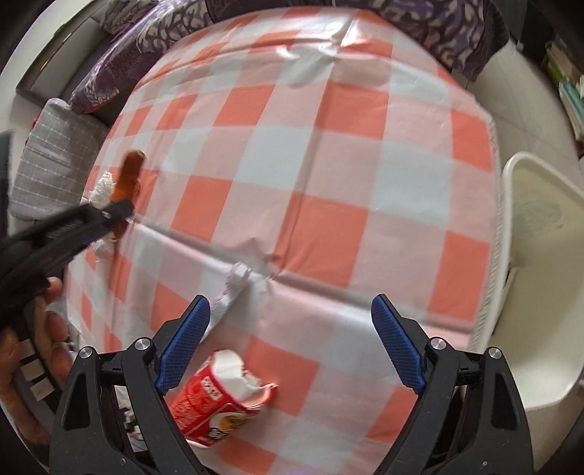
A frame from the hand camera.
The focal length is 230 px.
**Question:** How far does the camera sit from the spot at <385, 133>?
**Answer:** 15.0 cm

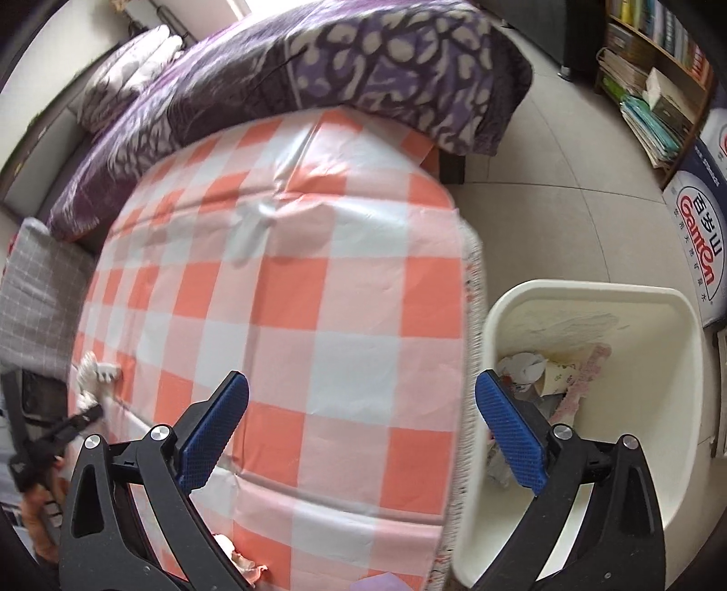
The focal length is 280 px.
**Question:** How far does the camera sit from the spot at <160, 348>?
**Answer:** 22.9 cm

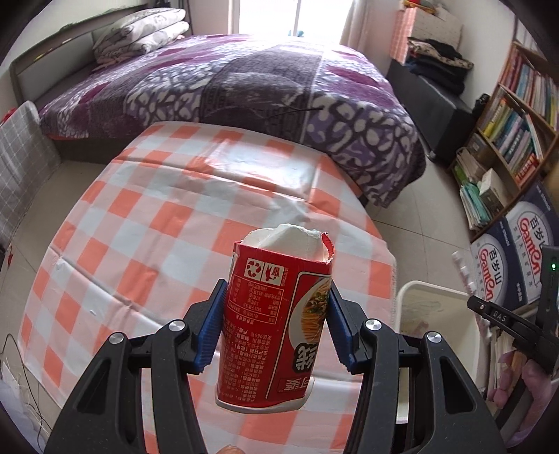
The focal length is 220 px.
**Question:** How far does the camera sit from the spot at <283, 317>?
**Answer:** 9.0 cm

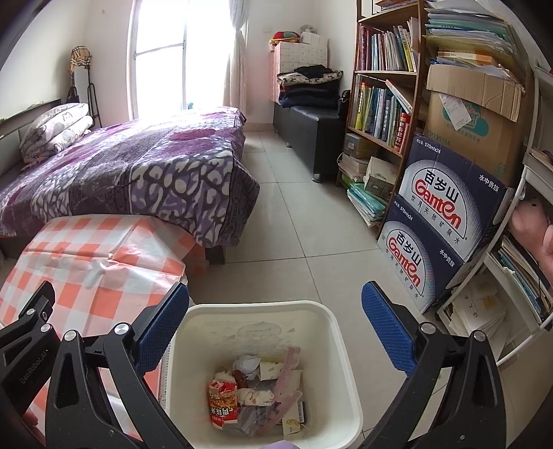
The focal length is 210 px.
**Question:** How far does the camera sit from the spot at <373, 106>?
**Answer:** 80.9 cm

